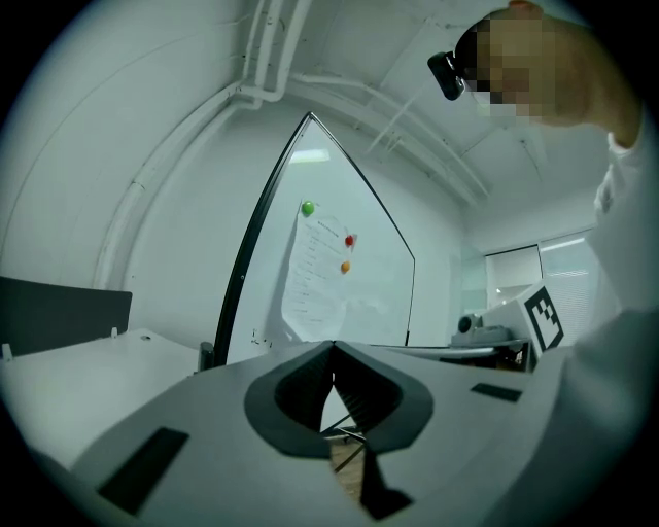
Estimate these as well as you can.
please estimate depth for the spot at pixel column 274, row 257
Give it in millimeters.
262 millimeters
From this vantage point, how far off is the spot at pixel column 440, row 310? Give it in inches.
75.7 inches
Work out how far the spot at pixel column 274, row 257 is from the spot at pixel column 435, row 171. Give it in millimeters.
2880 millimeters
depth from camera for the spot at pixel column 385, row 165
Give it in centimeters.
171.6 centimeters
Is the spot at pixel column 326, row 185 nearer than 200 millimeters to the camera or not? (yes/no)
no
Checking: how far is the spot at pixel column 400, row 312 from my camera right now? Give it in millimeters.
850 millimeters
